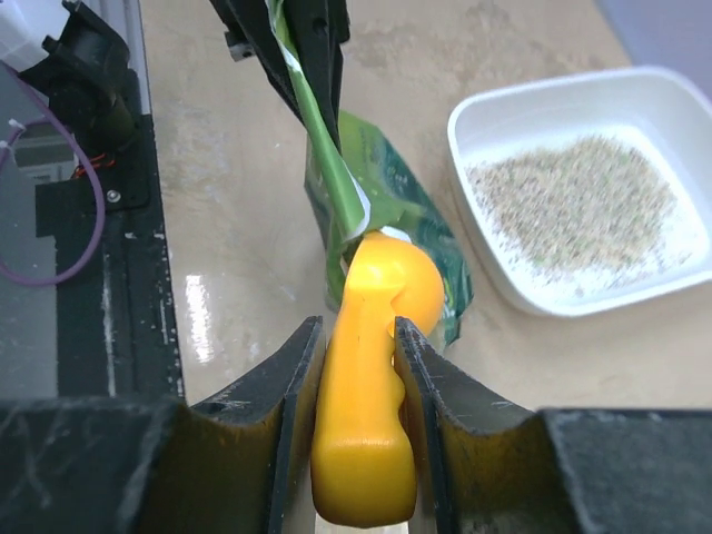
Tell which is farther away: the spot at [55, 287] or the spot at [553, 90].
The spot at [553, 90] sits farther back.

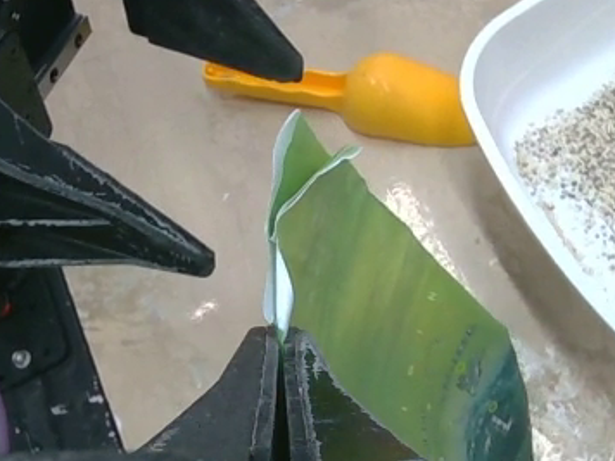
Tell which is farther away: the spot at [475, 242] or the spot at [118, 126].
The spot at [118, 126] sits farther back.

